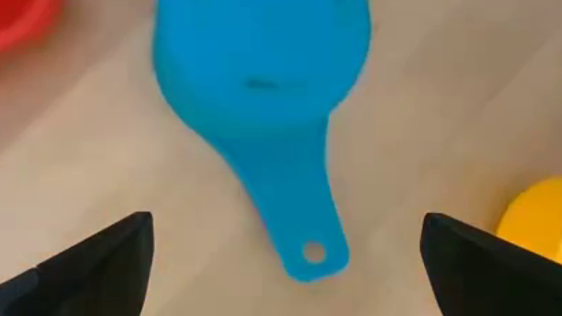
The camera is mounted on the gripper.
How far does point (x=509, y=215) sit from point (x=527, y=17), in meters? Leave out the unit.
0.11
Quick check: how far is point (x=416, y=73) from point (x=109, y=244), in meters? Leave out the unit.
0.18
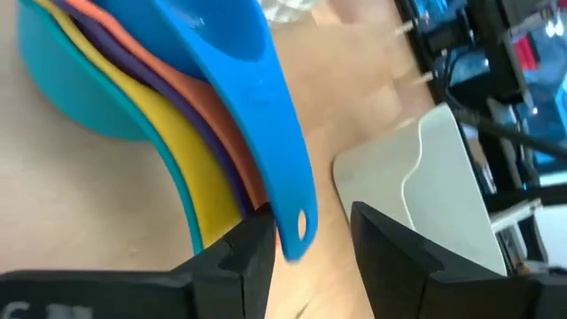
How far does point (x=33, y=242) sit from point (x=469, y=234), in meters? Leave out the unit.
0.37
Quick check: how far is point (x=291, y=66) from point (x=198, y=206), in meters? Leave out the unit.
0.19
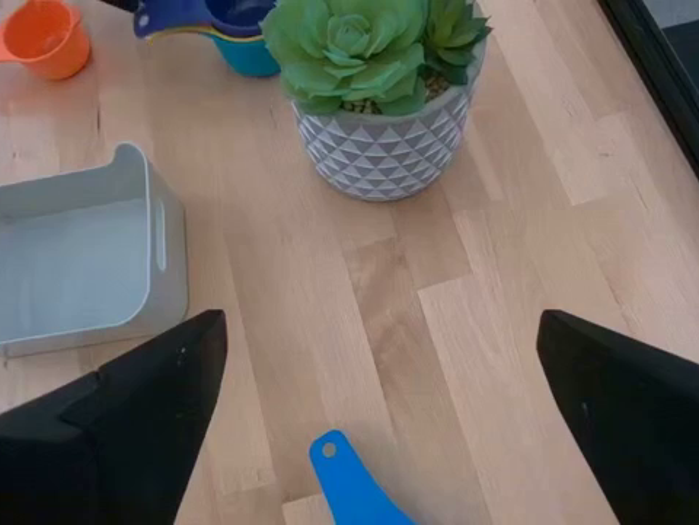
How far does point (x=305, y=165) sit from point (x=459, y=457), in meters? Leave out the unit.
0.26
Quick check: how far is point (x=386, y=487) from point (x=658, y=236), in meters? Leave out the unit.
0.28
